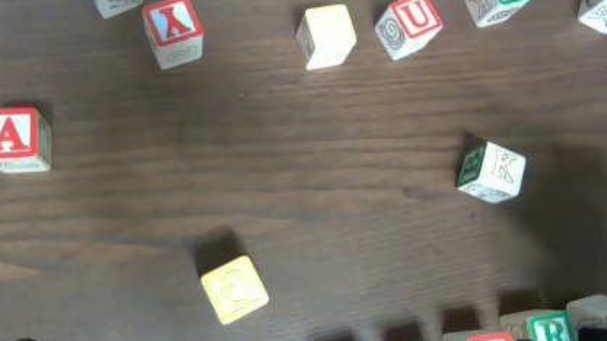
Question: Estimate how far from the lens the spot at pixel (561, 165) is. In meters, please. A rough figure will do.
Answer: ~0.37m

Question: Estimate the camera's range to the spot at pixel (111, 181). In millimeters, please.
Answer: ~293mm

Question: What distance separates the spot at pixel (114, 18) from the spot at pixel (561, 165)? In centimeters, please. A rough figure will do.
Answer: ~34cm

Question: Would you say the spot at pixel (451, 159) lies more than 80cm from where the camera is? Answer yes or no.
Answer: no

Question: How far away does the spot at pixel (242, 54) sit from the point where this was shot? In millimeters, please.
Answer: ~337mm

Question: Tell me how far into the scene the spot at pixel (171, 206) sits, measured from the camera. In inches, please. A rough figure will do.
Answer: ~12in

